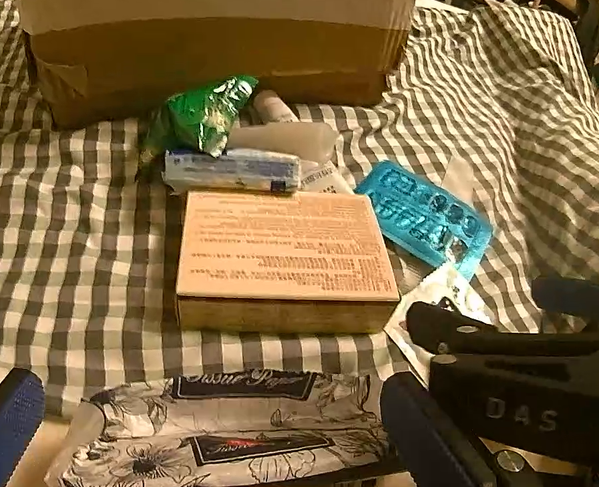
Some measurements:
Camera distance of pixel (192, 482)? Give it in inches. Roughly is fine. 4 inches.
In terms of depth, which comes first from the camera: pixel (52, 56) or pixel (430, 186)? Pixel (52, 56).
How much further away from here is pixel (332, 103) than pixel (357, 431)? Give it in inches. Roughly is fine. 8 inches.
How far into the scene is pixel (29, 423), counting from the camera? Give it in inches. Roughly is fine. 3 inches.
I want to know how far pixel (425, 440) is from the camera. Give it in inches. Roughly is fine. 3 inches.
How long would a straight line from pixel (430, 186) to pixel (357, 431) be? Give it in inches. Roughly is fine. 8 inches.
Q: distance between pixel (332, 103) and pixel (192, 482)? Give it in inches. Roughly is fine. 12 inches.
